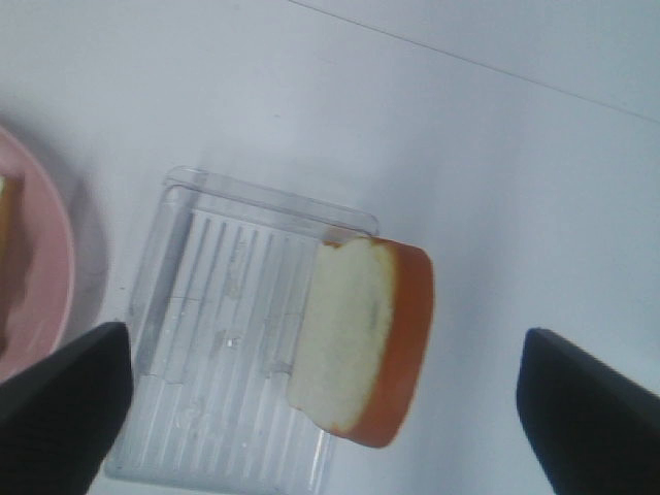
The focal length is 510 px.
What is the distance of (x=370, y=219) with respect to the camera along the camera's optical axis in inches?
12.84

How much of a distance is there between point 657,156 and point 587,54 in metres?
0.10

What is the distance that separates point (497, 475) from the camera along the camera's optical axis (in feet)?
1.24

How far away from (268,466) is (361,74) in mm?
279

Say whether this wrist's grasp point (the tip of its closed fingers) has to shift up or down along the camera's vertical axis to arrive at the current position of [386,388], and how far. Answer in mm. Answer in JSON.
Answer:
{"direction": "down", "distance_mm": 37}

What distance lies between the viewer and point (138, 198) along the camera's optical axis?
335 mm

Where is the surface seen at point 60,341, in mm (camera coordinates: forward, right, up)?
(288, -149, -63)

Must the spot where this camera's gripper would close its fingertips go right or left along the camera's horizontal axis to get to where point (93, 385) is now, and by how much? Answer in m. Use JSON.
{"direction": "left", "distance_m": 0.046}

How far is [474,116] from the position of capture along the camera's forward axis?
0.40 metres

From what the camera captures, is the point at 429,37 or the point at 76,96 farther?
the point at 429,37

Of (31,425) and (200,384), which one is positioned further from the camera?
(200,384)

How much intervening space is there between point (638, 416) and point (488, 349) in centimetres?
31.5

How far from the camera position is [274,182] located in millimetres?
357

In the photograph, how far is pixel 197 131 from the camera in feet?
1.14

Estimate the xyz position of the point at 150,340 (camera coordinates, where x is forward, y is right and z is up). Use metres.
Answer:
(0.329, -0.114, -0.071)

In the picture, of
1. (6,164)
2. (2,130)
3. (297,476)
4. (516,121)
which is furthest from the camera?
(516,121)

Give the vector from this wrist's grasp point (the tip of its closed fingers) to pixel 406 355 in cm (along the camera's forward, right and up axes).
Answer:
(10.2, 3.3, -2.3)

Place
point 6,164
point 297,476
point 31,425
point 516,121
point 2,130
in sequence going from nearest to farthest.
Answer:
1. point 31,425
2. point 2,130
3. point 6,164
4. point 297,476
5. point 516,121

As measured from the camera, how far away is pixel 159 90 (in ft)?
1.13

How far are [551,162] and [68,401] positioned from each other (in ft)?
1.31

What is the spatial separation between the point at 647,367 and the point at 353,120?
1.003 ft

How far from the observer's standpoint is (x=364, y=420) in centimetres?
22.4

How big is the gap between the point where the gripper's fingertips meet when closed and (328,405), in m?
0.15

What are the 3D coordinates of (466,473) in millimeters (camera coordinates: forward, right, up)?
(371, 97, -175)

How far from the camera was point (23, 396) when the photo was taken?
83 mm

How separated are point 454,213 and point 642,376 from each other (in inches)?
8.00

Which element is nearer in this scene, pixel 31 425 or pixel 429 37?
pixel 31 425
